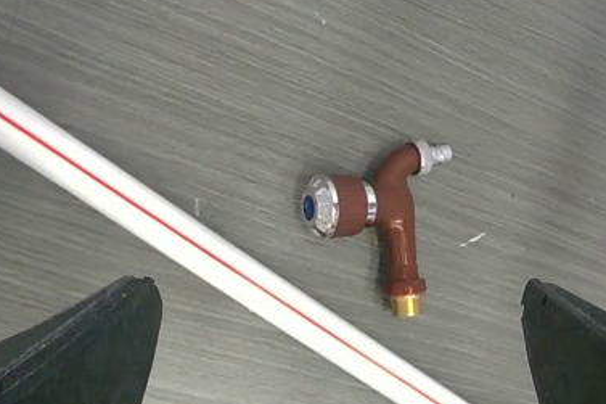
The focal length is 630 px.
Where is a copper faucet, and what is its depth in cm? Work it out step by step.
Pixel: (343, 205)
Edge pixels: (303, 207), (414, 229)
Size in pixels = sqrt((414 - 303)^2 + (229 - 207)^2) = 113 px
Real size: about 7.0 cm
Distance = focal length * real size / size in pixels = 630 * 7.0 / 113 = 39.0 cm
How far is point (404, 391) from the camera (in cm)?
38.7
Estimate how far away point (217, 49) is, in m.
0.378
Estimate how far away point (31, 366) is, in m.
0.090
